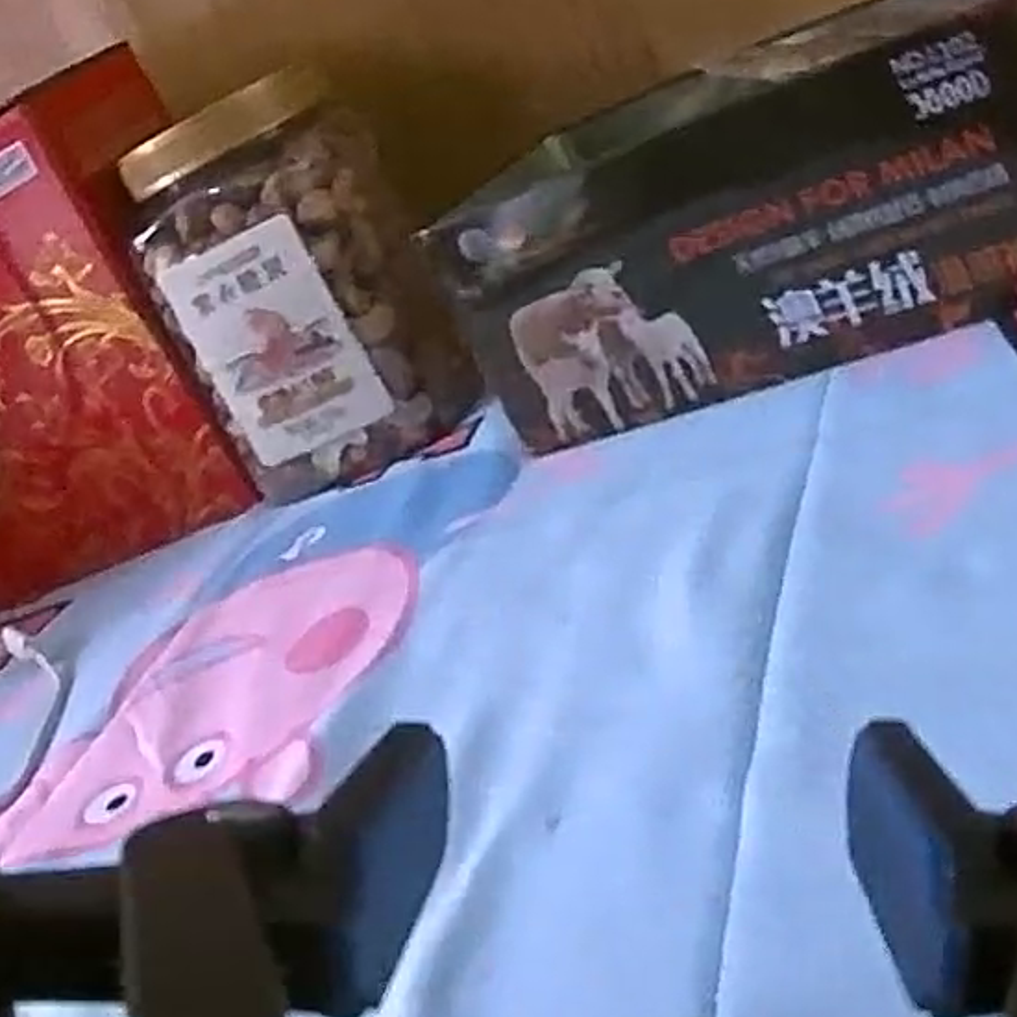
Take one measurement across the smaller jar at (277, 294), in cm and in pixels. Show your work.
Physical size ≈ 10.0 cm
Endpoints: (179, 341), (410, 232)
Apparent size = sqrt((410 - 179)^2 + (341 - 232)^2) = 255 px
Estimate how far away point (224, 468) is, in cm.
55.1
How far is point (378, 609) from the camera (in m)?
0.394
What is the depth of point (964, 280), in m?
0.374
